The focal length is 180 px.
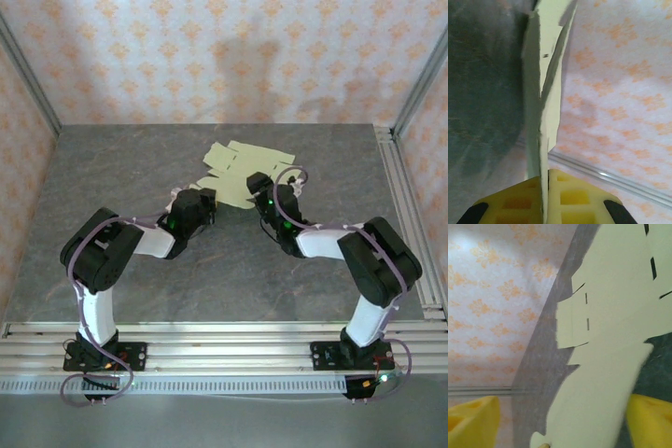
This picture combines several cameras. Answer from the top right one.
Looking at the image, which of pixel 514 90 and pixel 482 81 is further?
pixel 514 90

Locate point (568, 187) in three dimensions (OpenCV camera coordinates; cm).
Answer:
(0.3, 3.0, 7.3)

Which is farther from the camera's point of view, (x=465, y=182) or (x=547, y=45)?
(x=547, y=45)

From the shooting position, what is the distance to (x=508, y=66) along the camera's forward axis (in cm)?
17.8

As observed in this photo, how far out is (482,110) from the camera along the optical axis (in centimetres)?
15.8

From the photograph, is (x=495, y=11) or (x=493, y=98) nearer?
(x=495, y=11)

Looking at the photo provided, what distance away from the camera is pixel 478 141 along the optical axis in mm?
167

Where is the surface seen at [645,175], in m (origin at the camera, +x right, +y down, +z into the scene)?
(0.310, 0.230, 0.691)

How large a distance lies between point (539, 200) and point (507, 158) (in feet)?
0.679

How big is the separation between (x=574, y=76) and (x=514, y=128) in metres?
0.276

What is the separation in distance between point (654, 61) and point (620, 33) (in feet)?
0.302

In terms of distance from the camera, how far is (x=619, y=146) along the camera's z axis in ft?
2.058

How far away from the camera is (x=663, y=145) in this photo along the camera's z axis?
0.553 metres

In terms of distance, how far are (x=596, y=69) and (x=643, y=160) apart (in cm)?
37.9

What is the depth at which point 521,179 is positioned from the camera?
1.240ft

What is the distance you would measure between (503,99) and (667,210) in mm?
800

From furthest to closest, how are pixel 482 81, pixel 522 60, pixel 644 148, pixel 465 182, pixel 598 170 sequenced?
pixel 598 170 > pixel 644 148 > pixel 522 60 > pixel 465 182 > pixel 482 81

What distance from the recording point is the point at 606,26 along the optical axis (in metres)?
0.368

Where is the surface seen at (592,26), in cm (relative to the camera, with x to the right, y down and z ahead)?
(6.4, -17.3, 37.7)

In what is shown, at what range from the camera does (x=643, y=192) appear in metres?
0.737

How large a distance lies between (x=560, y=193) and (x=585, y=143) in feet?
2.047

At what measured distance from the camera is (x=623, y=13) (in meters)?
0.343

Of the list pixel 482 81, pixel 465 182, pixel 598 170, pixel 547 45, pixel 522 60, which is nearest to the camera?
pixel 482 81
